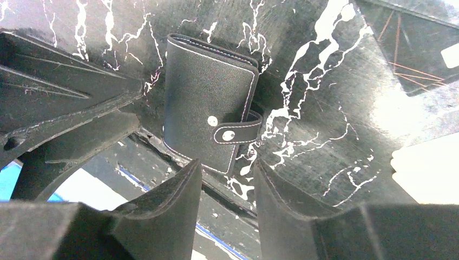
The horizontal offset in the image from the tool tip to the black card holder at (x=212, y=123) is 1.1 cm to the left.
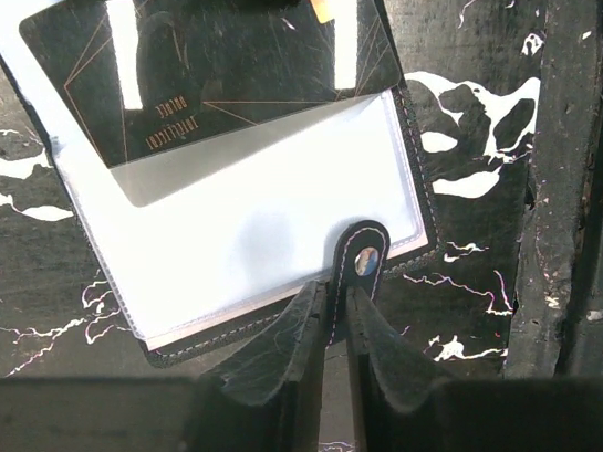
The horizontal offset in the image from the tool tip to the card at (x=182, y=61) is 3.9 cm to the left.
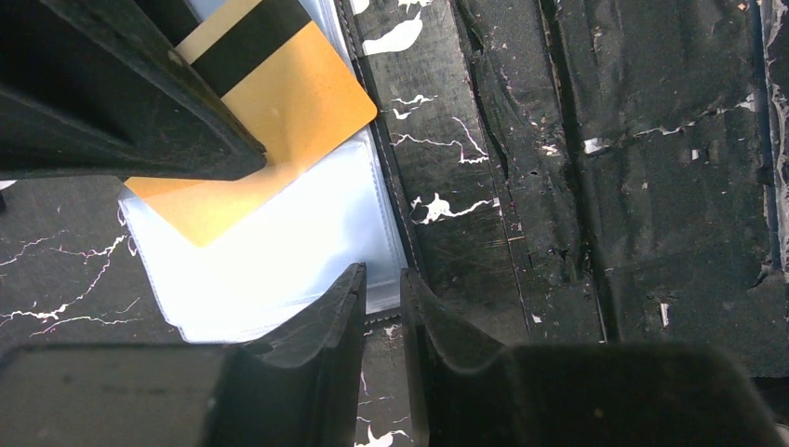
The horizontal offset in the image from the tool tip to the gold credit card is 4.0 cm to the left.
